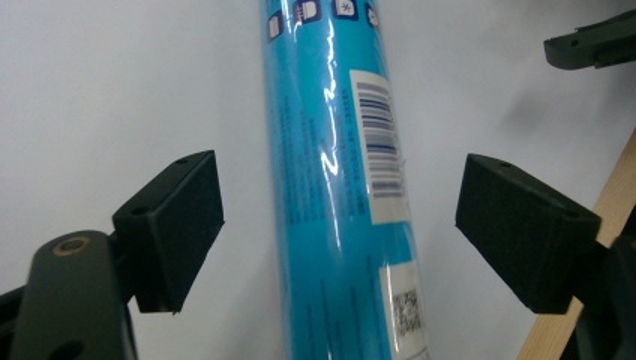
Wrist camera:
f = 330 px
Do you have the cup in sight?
No.
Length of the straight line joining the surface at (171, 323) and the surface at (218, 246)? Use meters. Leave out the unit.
0.043
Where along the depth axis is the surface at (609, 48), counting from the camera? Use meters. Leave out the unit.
0.143
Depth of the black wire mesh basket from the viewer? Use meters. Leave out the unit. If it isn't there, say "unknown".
unknown
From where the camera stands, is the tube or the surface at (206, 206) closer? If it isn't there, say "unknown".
surface at (206, 206)
